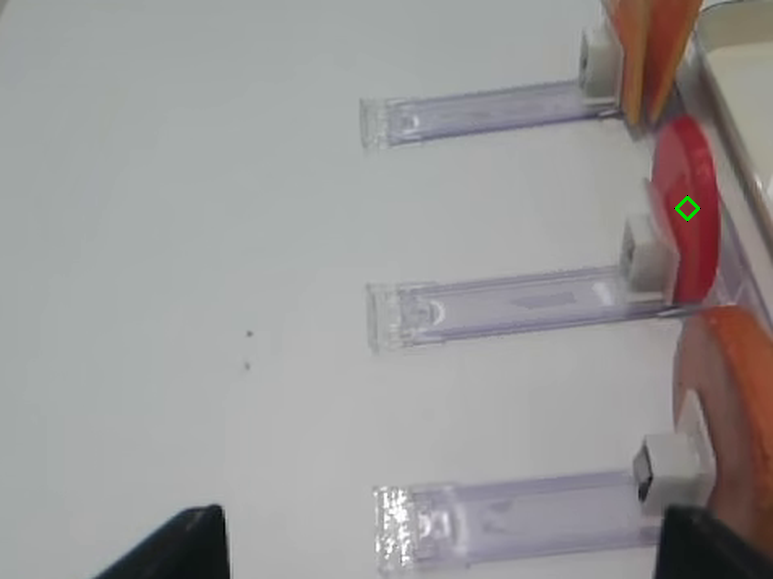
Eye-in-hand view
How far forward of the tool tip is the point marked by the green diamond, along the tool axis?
23.0 cm
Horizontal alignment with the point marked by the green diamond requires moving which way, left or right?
right
